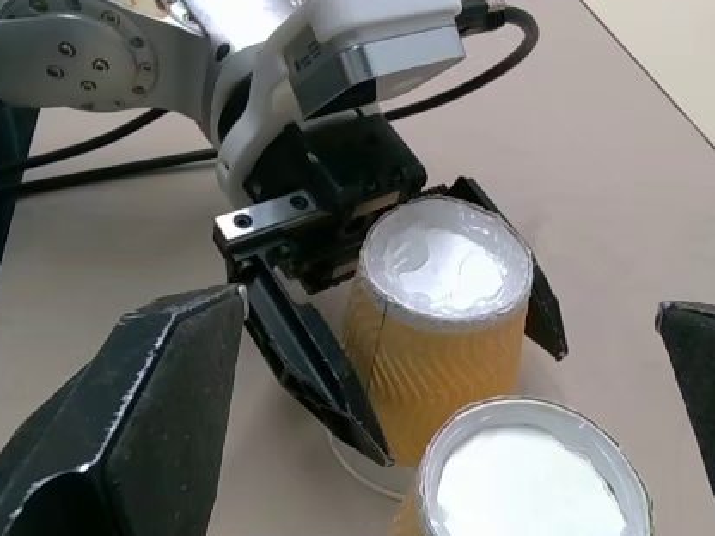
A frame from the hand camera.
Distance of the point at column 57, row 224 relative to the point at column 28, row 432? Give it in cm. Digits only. 26.9
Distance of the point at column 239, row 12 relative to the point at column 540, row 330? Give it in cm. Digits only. 16.0
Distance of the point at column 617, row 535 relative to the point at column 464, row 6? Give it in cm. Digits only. 17.4
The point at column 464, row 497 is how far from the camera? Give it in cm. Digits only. 14.3
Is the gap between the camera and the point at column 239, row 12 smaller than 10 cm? no
